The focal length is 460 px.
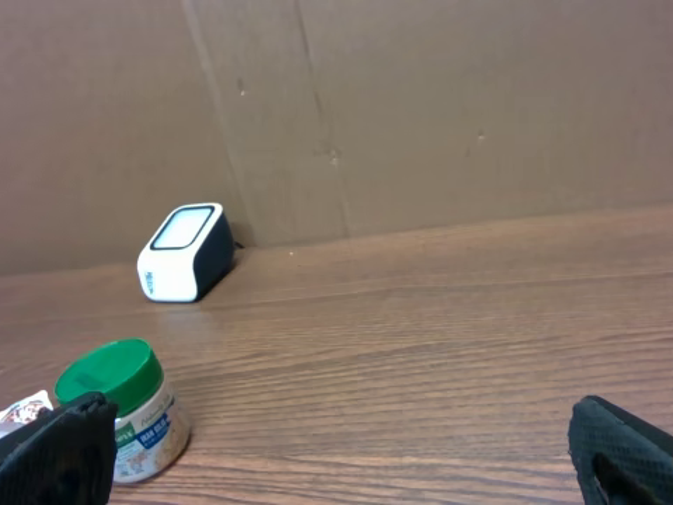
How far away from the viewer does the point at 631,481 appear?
7.4 centimetres

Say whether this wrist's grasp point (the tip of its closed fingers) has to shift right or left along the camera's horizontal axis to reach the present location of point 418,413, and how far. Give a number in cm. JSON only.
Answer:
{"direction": "right", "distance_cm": 5.8}

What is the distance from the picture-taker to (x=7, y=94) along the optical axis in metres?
0.694

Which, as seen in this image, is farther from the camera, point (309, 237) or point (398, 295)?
point (309, 237)

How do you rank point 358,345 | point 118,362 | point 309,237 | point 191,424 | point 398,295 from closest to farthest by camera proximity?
point 118,362
point 191,424
point 358,345
point 398,295
point 309,237

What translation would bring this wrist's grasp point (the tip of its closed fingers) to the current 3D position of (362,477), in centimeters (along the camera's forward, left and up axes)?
(20.1, -1.4, -11.3)

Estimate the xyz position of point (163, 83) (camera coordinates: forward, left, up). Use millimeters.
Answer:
(624, 235, 230)

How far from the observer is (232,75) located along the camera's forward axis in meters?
0.596

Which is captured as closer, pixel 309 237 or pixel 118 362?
pixel 118 362

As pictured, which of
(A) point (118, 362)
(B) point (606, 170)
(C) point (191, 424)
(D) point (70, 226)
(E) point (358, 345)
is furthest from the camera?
(D) point (70, 226)

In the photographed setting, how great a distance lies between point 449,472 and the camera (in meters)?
0.286

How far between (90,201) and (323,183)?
39.7cm

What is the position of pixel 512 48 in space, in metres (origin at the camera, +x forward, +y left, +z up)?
(0.509, -0.202, 0.234)

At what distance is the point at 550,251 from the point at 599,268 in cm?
6.0

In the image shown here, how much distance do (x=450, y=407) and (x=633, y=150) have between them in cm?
40.9

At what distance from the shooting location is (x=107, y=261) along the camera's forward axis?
80.0 centimetres

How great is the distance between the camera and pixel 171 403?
34.2cm

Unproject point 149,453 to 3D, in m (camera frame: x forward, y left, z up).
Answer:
(0.327, 0.132, -0.143)

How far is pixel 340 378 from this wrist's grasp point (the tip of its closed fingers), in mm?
303

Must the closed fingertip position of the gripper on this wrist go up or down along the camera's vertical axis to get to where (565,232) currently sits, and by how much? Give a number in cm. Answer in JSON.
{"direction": "up", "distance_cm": 5.9}

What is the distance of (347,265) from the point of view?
577mm

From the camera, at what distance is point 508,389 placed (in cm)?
33.5

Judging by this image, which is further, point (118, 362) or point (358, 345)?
point (358, 345)

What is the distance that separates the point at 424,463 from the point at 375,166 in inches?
15.91

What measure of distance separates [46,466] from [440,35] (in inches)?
21.86

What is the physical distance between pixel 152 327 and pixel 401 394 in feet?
1.079

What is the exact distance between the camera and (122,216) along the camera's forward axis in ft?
2.456
